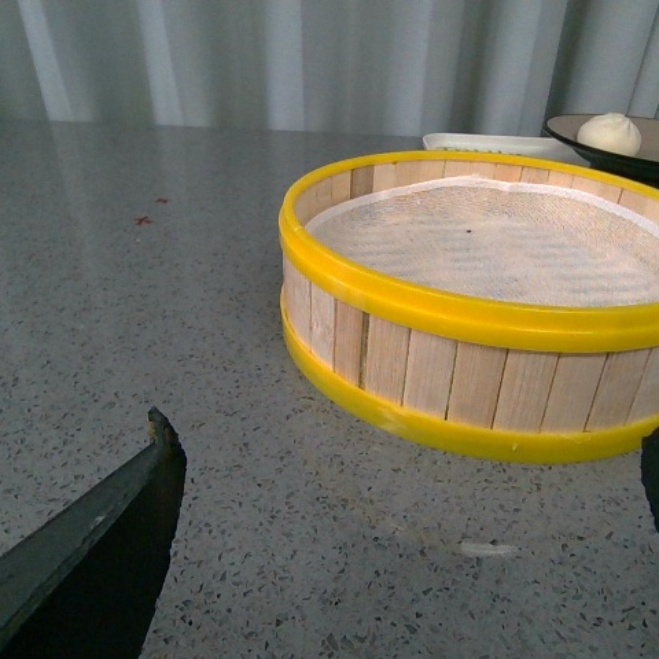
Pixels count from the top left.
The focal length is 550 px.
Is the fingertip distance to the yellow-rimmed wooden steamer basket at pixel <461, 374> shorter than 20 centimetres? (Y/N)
Y

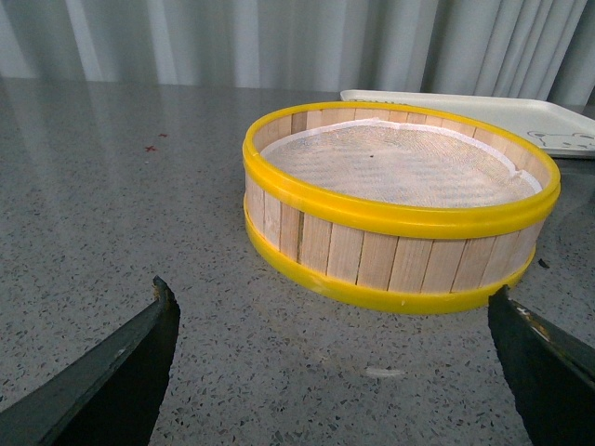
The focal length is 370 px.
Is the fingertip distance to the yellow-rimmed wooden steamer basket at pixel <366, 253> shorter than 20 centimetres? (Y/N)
Y

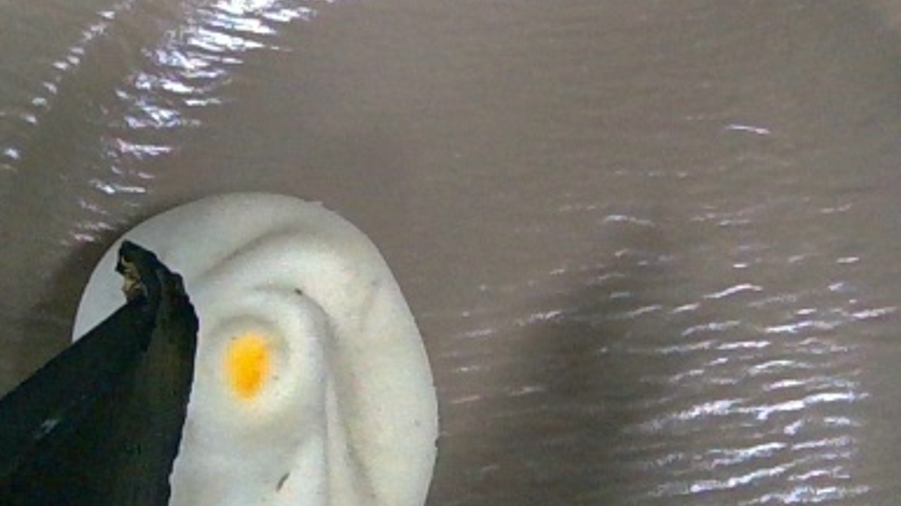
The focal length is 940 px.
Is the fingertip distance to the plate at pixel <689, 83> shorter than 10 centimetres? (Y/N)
Y

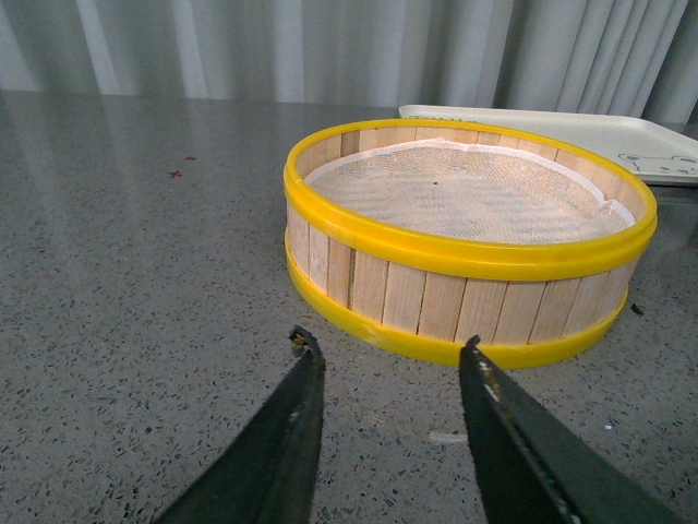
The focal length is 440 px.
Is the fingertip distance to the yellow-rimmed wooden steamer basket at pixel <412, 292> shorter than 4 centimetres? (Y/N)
N

